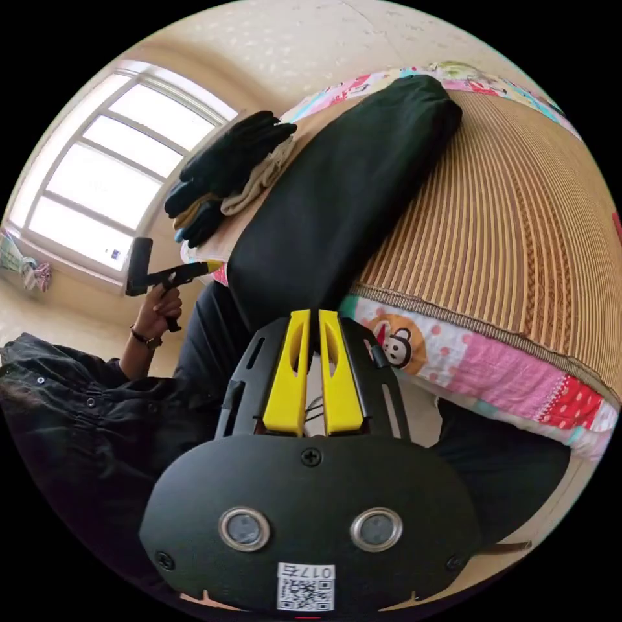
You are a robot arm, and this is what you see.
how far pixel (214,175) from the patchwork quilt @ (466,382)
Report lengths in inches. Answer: 26.1 inches
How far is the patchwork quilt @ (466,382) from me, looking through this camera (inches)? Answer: 4.5 inches
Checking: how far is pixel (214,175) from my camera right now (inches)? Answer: 14.9 inches
